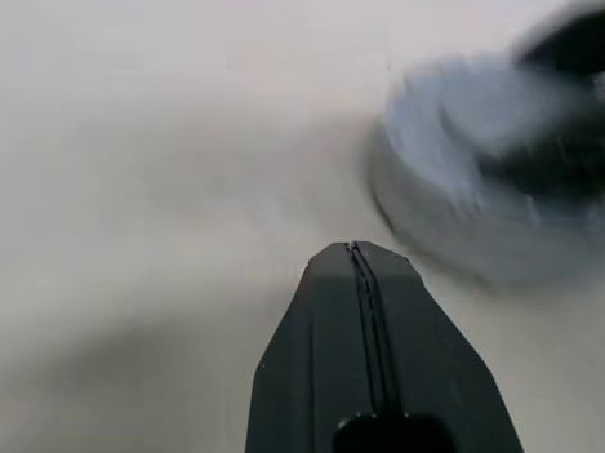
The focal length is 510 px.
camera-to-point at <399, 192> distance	168mm.
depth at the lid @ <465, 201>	151mm.
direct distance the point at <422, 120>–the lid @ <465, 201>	37mm.
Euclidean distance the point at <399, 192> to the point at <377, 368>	113mm.
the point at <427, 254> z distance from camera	171mm.
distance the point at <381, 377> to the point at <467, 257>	112mm.
